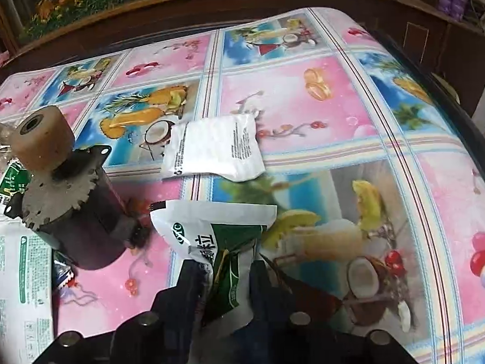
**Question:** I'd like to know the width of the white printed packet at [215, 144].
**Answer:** Somewhere near 7.3 cm.

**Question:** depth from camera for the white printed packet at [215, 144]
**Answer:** About 19.7 cm.

